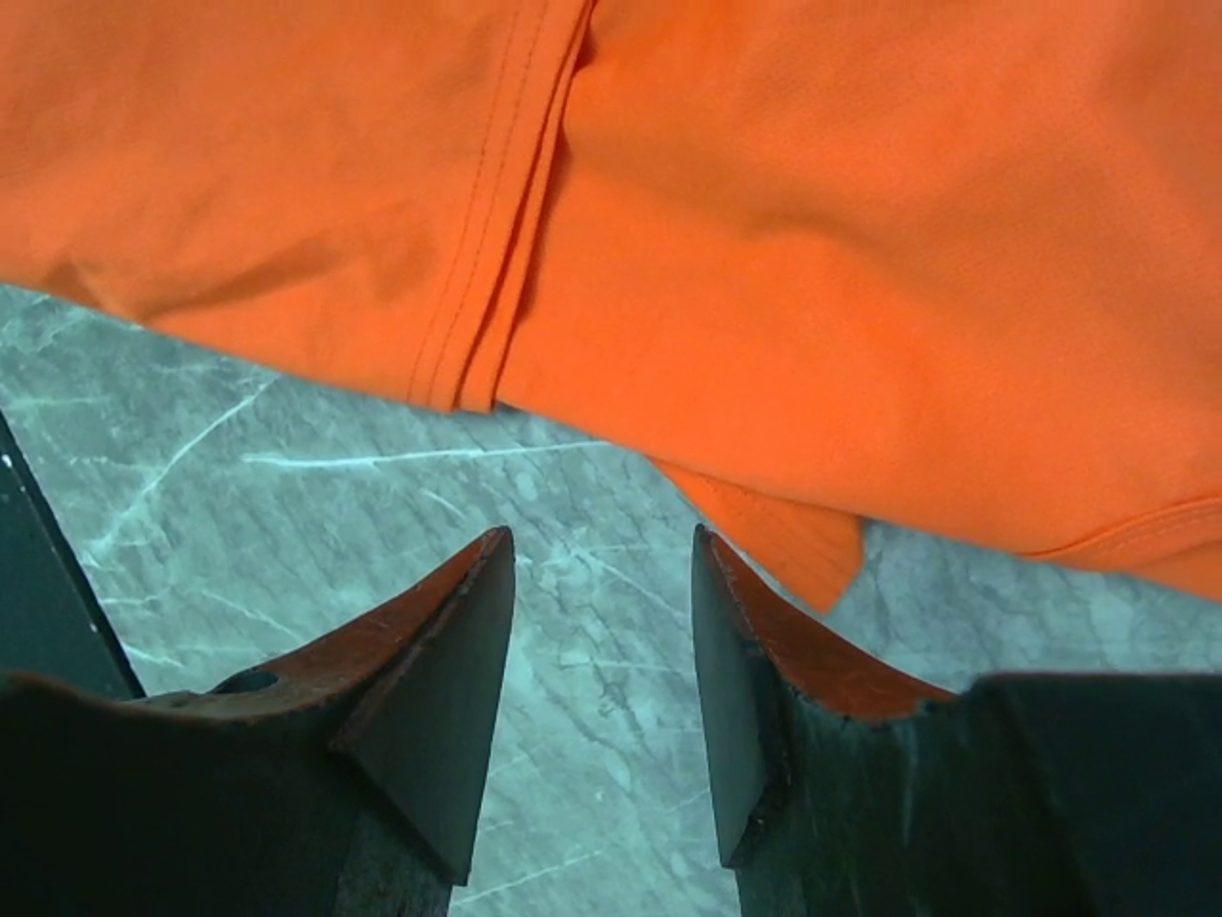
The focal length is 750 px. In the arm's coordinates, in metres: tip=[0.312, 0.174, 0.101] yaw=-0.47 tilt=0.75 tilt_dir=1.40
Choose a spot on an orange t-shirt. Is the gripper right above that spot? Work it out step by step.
Orange t-shirt: pixel (850, 258)
Spot straight below the gripper: (676, 478)
Error right in the image ≈ 0.046 m
Error up in the image ≈ 0.060 m
Image right, in the arm's axes = (cos(yaw), sin(yaw)) = (cos(-0.47), sin(-0.47)) = (0.892, -0.453)
Image up, in the arm's axes = (-sin(yaw), cos(yaw)) = (0.453, 0.892)
Move = error right × image right + error up × image up = 0.046 × (0.892, -0.453) + 0.060 × (0.453, 0.892) = (0.068, 0.033) m
New position = tip + move = (0.312, 0.174) + (0.068, 0.033) = (0.380, 0.207) m
Length of the move = √(0.068² + 0.033²) = 0.076 m
Lined up (within 0.02 m)? 0.076 ≥ 0.02, so no
